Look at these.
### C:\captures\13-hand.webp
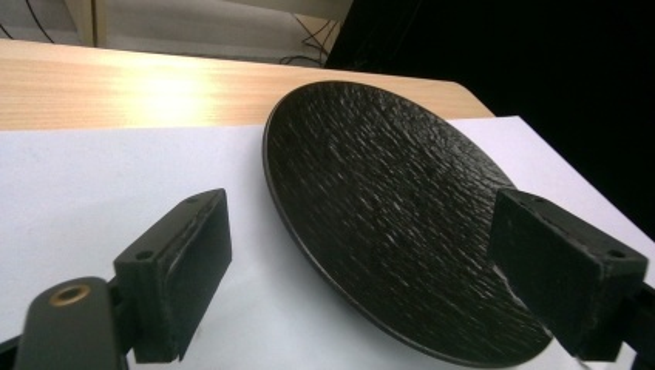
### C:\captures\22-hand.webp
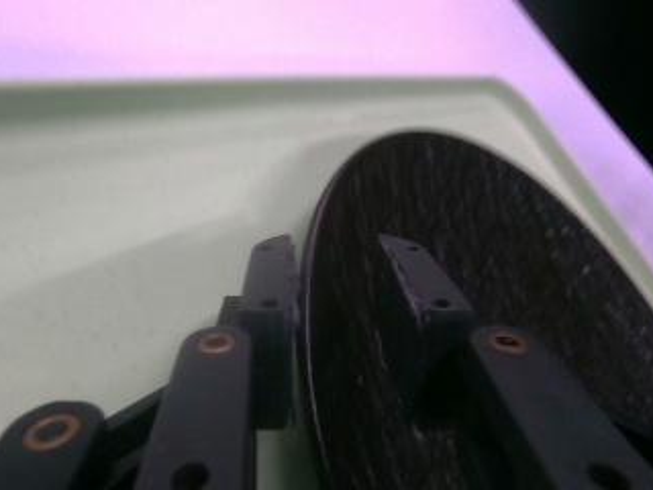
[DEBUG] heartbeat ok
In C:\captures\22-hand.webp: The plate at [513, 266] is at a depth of 19.4 cm.
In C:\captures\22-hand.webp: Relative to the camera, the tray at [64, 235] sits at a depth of 9.9 cm.
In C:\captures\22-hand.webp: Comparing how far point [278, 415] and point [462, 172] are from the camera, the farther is point [462, 172].
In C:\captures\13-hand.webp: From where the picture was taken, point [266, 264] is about 15.5 cm away.
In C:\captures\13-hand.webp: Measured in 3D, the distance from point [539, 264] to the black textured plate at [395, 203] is 13.7 cm.
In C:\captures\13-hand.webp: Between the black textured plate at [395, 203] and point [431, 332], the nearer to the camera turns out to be point [431, 332].
